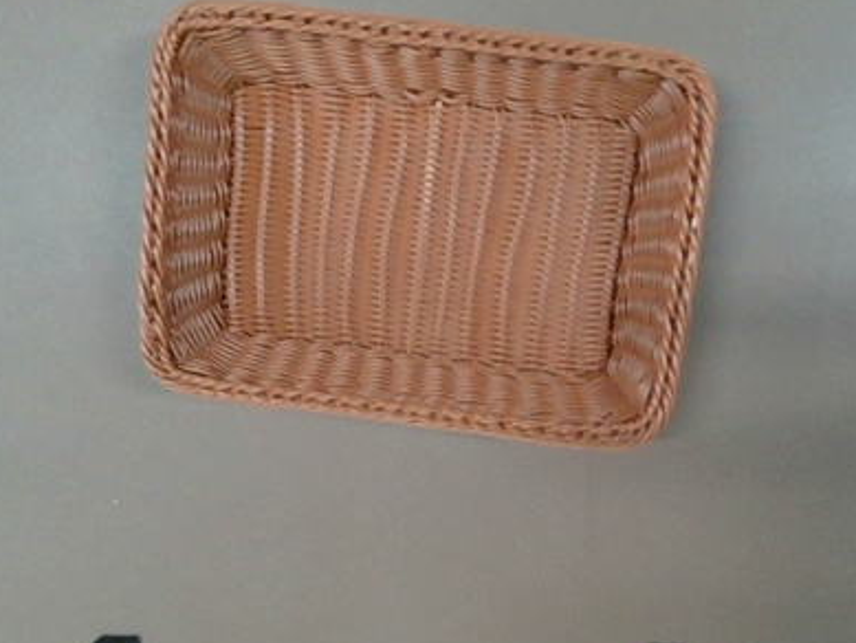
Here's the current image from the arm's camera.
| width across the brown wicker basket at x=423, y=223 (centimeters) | 24.4 |
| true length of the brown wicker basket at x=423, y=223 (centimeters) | 34.6 |
